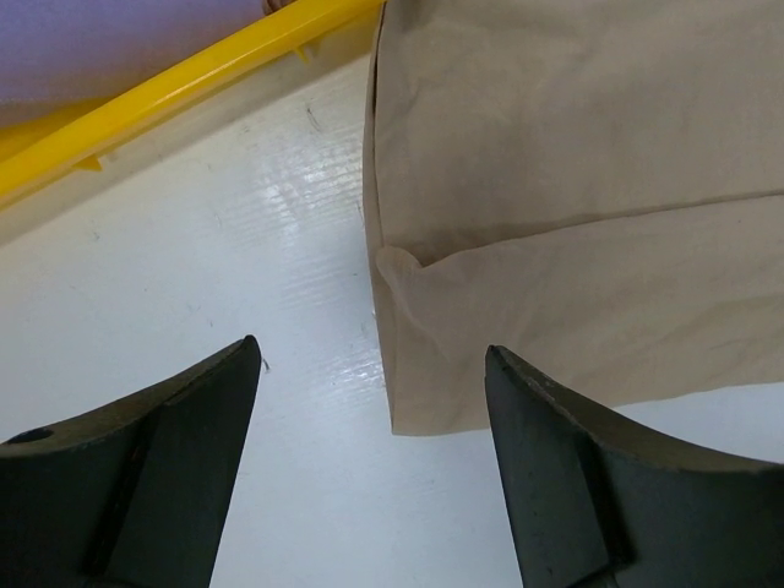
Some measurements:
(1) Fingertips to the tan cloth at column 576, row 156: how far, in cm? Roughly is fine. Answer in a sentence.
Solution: The gap between the jaw tips and the tan cloth is about 18cm.
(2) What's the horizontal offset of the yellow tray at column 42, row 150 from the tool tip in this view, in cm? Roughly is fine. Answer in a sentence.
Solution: With respect to the gripper tips, the lateral displacement of the yellow tray is 14cm to the left.
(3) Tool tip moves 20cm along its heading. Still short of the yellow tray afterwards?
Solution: nope
